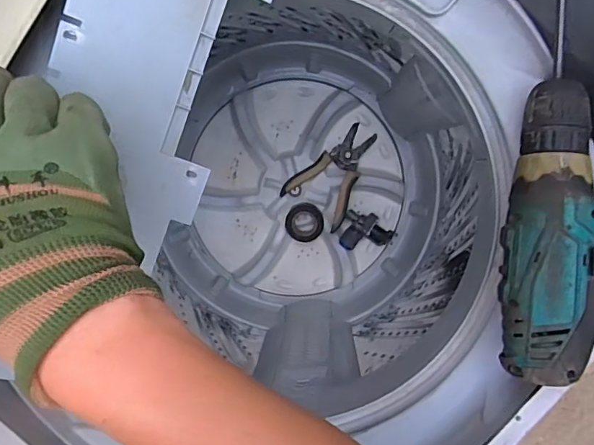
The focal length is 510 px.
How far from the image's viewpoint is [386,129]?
2.459ft

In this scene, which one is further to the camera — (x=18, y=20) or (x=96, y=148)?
(x=18, y=20)

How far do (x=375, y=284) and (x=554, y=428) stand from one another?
71.0 centimetres

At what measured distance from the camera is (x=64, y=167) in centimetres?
23.2

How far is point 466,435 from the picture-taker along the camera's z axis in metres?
0.374

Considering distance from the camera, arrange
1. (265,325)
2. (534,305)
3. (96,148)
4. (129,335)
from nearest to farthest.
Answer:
(129,335)
(96,148)
(534,305)
(265,325)

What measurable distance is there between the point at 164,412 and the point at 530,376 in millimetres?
219

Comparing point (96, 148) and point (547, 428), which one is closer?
point (96, 148)

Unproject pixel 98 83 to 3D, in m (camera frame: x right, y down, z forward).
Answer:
(-0.127, -0.089, 0.325)

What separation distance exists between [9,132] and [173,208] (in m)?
0.144

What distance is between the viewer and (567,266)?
299 millimetres

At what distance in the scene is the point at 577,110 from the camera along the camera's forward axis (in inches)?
12.20

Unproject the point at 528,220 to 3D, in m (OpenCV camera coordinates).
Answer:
(0.143, -0.001, 0.312)

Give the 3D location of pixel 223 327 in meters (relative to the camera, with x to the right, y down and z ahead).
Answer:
(-0.098, 0.140, 0.679)

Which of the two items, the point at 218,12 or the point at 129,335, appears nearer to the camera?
the point at 129,335

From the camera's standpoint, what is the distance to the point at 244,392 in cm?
22.4

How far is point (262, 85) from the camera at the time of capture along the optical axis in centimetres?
76.1

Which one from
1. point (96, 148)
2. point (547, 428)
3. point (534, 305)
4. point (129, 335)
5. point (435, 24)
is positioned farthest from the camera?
point (547, 428)

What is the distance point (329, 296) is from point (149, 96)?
0.526 metres

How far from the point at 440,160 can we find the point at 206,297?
1.255 feet

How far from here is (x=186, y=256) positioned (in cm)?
76.3

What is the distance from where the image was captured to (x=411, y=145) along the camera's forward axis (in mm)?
740

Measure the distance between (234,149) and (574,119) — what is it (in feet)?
1.759
